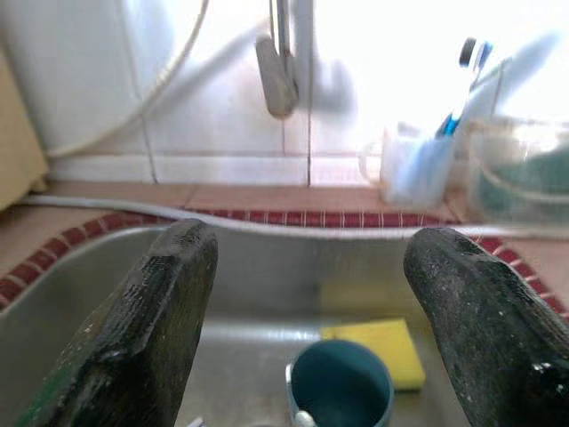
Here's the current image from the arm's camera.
Please compute the straight-line distance between the surface at x=542, y=67 and the cup @ x=340, y=386.
A) 364 mm
B) 79 mm
C) 169 mm
D) 784 mm
A
i need the depth for the surface at x=309, y=245
A) 1588 mm
B) 358 mm
C) 754 mm
B
Next: the surface at x=453, y=344 or the cup @ x=340, y=386, which is closer to the camera?
A) the cup @ x=340, y=386
B) the surface at x=453, y=344
B
Compute the depth of the surface at x=397, y=180 in camera coordinates.
A) 354 mm
B) 854 mm
C) 550 mm
A
the surface at x=481, y=132 or the surface at x=542, y=67 nearer to camera
A) the surface at x=481, y=132
B) the surface at x=542, y=67
A
Does the surface at x=172, y=32 fall at a range of less than 160 mm from the camera?
A) Yes
B) No
B
